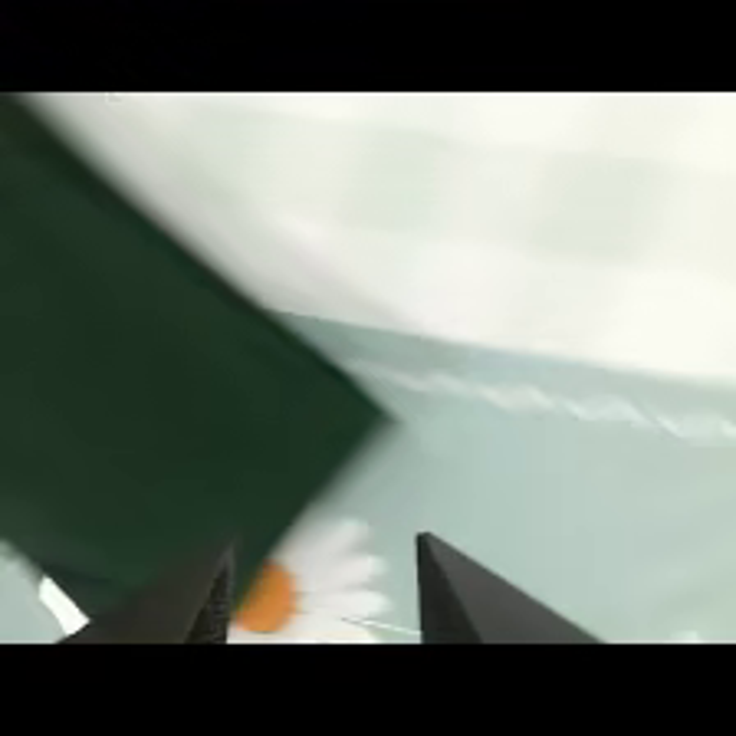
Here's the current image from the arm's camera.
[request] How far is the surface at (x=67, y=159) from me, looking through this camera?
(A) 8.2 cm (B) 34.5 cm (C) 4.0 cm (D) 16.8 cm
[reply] (B)
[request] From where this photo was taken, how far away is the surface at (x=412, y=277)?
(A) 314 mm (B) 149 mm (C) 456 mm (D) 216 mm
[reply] (A)
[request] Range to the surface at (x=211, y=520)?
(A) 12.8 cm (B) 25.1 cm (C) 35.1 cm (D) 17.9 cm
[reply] (C)
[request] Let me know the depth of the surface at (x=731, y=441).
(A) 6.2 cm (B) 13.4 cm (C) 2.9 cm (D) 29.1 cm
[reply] (D)
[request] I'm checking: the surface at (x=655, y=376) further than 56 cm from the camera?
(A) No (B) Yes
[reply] (A)
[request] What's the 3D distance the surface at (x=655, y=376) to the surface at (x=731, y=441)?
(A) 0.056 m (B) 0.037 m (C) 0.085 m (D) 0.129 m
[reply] (B)
